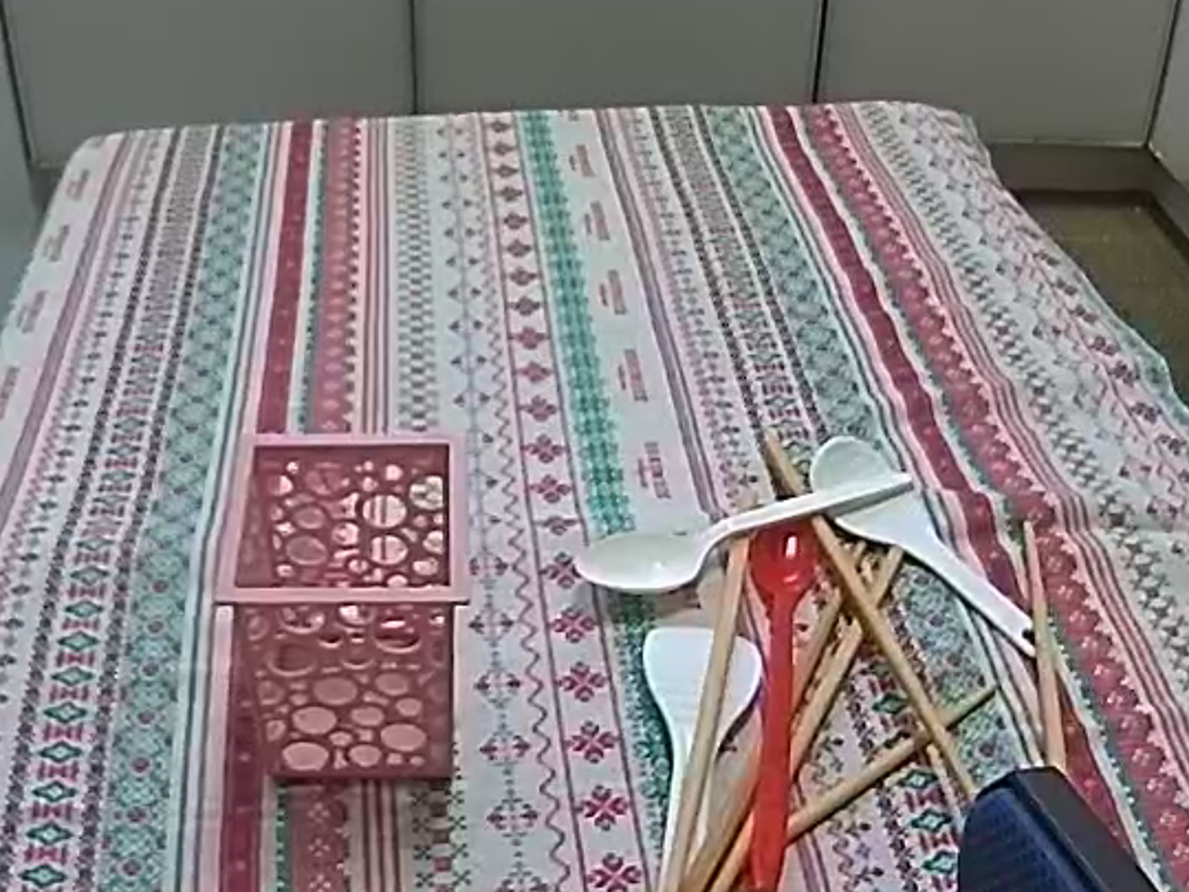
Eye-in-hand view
Q1. How far apart, point to point, are the red spoon at pixel (773, 556) and the pink basket at pixel (344, 595), in metres? Answer in JSON.
A1. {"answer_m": 0.219}

Q2. To pick up the pink basket at pixel (344, 595), how wide is it across, in metres? Answer in JSON.
A2. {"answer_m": 0.073}

Q3. In the real world, how long is the pink basket at pixel (344, 595), in metres? Answer in JSON.
A3. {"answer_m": 0.123}

